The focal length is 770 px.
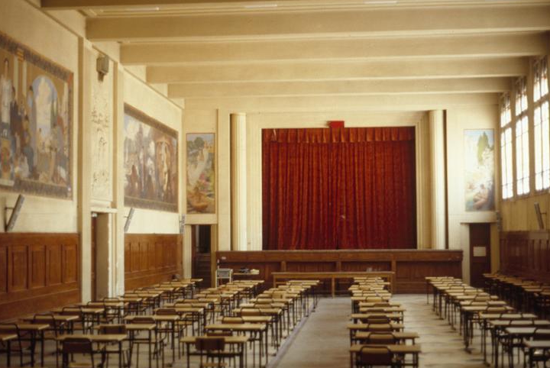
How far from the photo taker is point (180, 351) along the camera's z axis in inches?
594

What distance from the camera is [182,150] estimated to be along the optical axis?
3214 centimetres

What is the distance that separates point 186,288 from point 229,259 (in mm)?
4481

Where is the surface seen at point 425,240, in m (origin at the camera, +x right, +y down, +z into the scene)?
(6.44, 2.44, 32.79)

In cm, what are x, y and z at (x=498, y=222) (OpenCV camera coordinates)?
(901, 156, 3081)

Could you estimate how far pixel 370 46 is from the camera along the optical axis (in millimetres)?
23489

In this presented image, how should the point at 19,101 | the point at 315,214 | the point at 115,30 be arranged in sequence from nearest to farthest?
the point at 19,101 → the point at 115,30 → the point at 315,214

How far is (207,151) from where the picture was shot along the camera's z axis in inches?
1276

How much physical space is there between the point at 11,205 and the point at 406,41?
12.9 m

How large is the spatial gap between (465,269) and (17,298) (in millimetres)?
20638

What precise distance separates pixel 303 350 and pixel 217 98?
1821 centimetres

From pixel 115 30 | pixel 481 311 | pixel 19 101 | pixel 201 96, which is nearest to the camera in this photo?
pixel 481 311

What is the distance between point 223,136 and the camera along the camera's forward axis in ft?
107

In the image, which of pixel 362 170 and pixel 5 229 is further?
pixel 362 170

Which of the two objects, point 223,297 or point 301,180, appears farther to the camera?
point 301,180

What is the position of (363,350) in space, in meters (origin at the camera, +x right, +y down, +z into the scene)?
(1.10, 2.08, 9.52)

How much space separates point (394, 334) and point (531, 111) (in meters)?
17.0

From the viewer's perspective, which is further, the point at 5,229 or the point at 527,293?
the point at 527,293

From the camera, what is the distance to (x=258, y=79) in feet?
88.2

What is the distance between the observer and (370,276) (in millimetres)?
28479

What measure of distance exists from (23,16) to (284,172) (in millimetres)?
19076

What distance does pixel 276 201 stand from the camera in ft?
115

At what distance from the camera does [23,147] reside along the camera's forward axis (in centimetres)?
1703
